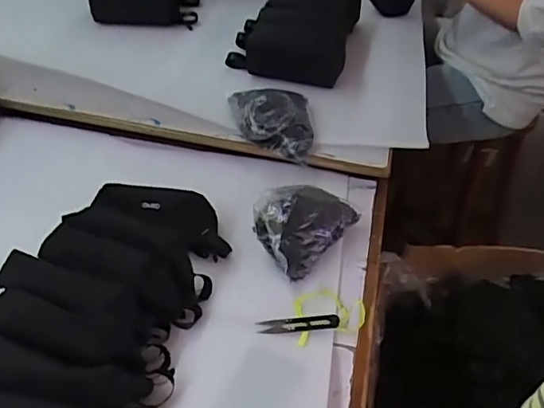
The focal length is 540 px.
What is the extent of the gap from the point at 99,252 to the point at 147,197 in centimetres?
13.8

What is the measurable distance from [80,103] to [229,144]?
286 mm

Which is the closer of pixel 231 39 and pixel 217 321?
pixel 217 321

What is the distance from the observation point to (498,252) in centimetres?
106.0

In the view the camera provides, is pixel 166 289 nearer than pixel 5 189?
Yes

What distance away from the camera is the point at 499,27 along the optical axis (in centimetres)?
118.9

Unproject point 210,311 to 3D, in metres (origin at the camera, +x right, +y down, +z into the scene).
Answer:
(-0.079, 0.138, 0.692)

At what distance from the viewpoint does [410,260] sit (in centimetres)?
104.6

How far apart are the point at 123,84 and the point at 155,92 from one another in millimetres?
77

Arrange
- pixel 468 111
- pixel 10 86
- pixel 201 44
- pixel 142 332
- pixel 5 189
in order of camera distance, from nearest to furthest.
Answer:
pixel 142 332, pixel 5 189, pixel 10 86, pixel 201 44, pixel 468 111

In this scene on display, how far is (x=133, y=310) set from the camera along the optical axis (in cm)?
64.9

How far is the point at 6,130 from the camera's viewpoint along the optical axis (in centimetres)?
93.5

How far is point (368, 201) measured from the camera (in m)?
0.88

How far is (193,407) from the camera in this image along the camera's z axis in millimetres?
594

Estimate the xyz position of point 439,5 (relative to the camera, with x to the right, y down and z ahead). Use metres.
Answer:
(0.427, -0.507, 1.380)

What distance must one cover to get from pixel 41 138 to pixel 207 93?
308mm

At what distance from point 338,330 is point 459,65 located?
2.555ft

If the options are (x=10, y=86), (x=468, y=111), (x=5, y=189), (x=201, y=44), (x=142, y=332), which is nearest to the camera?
(x=142, y=332)

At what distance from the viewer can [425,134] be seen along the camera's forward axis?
53.27 inches

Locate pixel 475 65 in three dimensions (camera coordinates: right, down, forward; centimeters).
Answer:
(45.4, -30.9, 120.8)

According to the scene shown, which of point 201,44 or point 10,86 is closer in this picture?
point 10,86

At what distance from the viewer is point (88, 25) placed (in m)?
1.10

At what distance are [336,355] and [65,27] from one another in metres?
0.87
